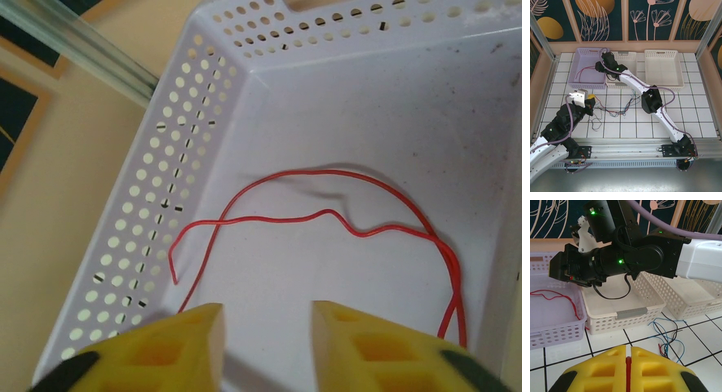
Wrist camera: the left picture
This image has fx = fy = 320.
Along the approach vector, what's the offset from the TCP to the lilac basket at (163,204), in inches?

about 7.5 inches

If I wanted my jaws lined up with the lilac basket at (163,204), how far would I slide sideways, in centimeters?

left by 9.1 centimeters

